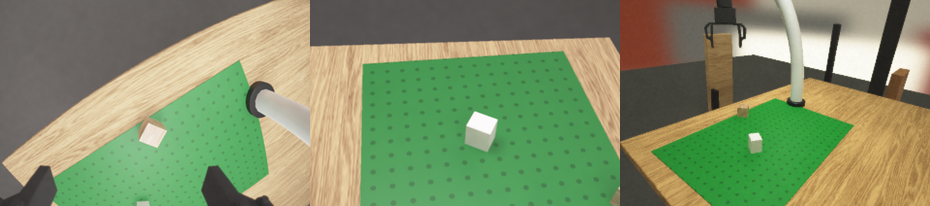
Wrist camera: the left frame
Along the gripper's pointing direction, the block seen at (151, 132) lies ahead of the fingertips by 22.0 cm.
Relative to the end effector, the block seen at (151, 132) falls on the right.
